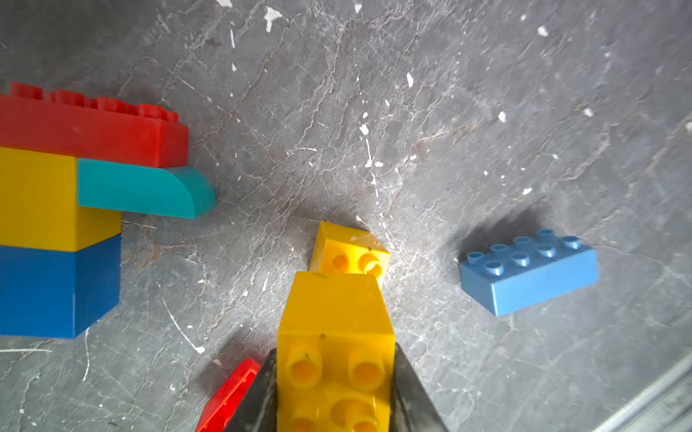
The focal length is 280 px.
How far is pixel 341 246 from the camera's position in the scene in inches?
5.11

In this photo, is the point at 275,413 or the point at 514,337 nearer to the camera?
the point at 275,413

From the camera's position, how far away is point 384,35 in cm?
15.1

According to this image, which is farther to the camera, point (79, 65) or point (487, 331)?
point (487, 331)

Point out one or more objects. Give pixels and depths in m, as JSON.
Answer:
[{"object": "grey floor", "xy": [453, 100], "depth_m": 0.164}, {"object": "small yellow studded plastic brick", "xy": [335, 382], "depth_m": 0.072}, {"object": "long red brick", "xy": [85, 130], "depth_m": 0.108}]

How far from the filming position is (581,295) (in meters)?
0.205

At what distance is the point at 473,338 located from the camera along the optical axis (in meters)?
0.196

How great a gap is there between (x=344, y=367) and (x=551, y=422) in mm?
242

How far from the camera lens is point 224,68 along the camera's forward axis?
14.0 centimetres

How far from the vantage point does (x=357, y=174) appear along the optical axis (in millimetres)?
162

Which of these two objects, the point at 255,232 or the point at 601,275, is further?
the point at 601,275

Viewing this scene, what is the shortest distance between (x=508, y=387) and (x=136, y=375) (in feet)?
0.813

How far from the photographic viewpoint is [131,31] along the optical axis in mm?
129

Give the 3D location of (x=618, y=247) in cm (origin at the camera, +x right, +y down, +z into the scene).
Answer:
(19.0, 2.0, 20.3)

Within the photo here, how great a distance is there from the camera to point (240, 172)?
150mm

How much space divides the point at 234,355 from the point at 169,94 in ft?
0.476

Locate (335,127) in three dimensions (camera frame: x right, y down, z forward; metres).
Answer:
(-0.006, -0.047, 0.155)
